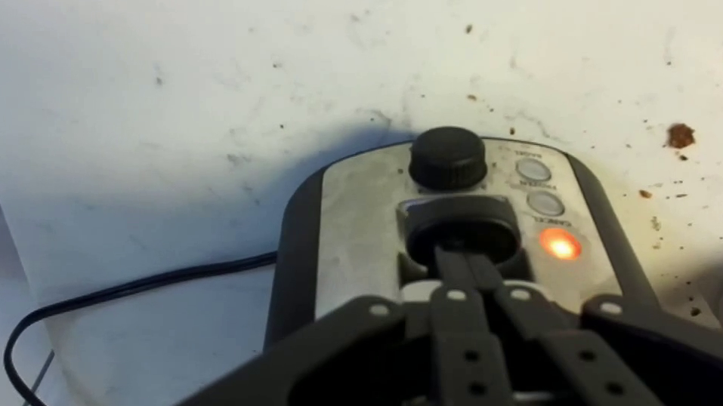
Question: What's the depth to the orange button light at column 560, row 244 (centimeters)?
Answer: Depth: 17.8 cm.

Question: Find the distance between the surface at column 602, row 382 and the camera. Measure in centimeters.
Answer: Roughly 8.9 cm.

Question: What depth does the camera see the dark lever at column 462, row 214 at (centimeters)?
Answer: Somewhere near 18.5 cm.

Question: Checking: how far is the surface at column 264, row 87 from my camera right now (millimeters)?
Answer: Approximately 238 mm.

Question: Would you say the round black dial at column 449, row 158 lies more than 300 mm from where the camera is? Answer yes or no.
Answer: no

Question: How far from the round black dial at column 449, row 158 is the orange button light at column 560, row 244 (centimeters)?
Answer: The distance is about 4.6 cm.

